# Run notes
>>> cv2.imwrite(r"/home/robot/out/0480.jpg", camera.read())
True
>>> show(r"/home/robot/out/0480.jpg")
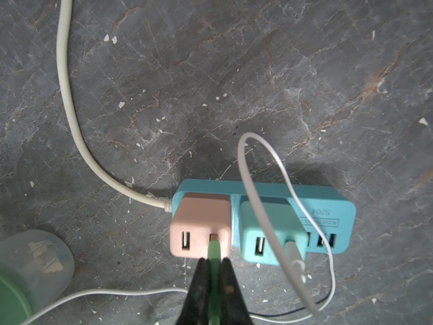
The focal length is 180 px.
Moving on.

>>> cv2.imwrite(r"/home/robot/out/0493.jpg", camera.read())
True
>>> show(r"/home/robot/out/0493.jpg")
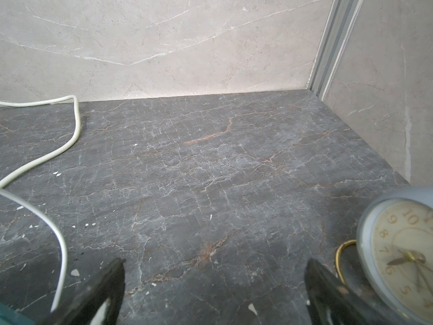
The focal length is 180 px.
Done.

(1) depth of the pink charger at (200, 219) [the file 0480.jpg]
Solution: ~12.4 centimetres.
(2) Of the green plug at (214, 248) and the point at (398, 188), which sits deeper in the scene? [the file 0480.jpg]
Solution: The point at (398, 188).
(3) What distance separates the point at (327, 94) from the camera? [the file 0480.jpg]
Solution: ~16.4 centimetres.
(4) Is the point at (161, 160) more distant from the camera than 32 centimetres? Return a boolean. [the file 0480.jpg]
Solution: False
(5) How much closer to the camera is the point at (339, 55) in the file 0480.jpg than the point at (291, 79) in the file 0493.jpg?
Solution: 29.1 centimetres.
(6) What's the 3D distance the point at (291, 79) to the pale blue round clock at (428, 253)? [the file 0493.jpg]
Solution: ~41.5 centimetres.
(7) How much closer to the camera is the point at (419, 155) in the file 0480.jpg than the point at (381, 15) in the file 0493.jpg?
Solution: 16.5 centimetres.
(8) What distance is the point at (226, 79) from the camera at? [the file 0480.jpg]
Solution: ~16.6 centimetres.
